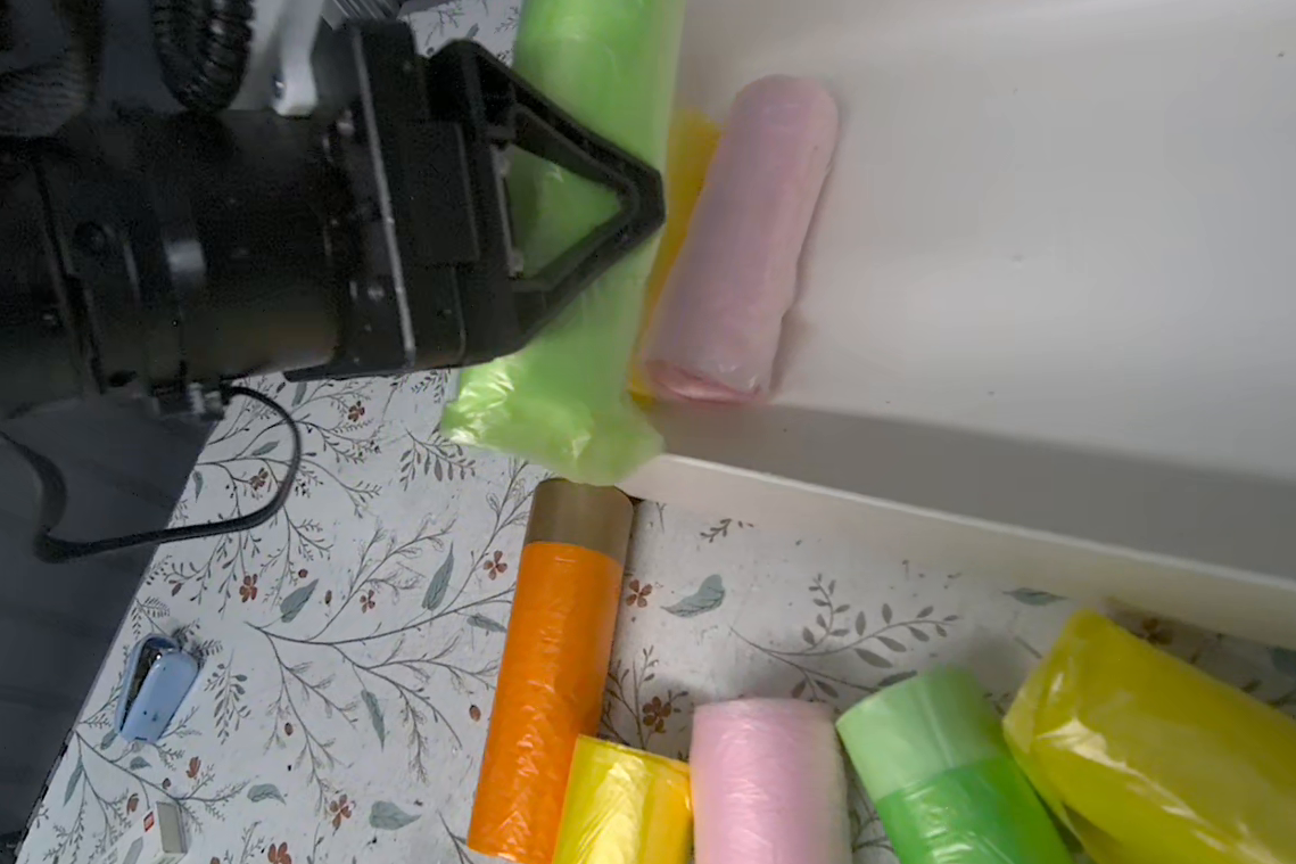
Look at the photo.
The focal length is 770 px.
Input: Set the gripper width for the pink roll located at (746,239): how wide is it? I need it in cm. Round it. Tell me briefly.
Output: Just about 5 centimeters.
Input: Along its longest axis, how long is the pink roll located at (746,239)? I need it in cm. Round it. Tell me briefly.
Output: About 14 centimeters, I think.
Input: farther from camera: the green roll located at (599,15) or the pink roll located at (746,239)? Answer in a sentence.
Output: The pink roll sits farther back.
